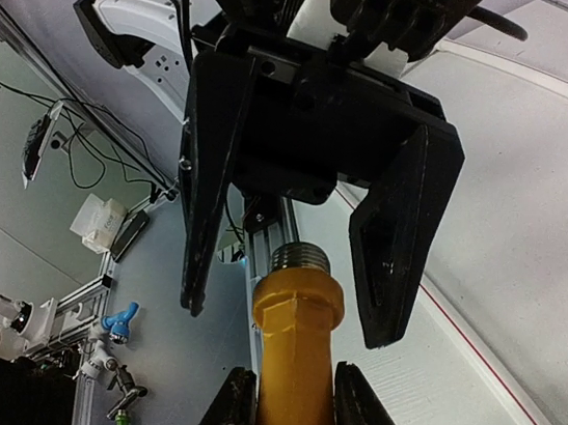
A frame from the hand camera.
Input: Please state the horizontal and vertical adjustment that aligns the gripper's axis with the yellow-orange faucet located at (297,306).
Output: left 0.001 m / up 0.022 m
Input: How far must the jaws travel forward to reach the level of the yellow-orange faucet located at (297,306)?
Output: 0.010 m
